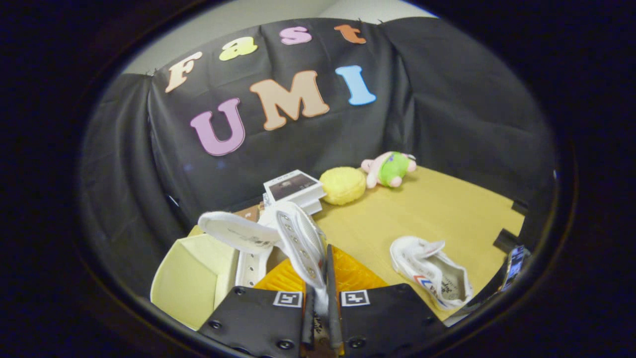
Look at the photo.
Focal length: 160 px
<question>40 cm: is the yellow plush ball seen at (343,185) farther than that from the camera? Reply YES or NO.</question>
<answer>YES</answer>
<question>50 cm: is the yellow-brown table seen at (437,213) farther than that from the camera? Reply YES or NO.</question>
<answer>NO</answer>
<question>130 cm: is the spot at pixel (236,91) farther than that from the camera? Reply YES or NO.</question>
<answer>NO</answer>
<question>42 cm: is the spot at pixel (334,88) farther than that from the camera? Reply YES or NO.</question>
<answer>YES</answer>
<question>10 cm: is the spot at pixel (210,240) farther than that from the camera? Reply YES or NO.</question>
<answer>YES</answer>
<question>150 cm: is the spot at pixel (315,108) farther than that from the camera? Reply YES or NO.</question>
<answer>NO</answer>
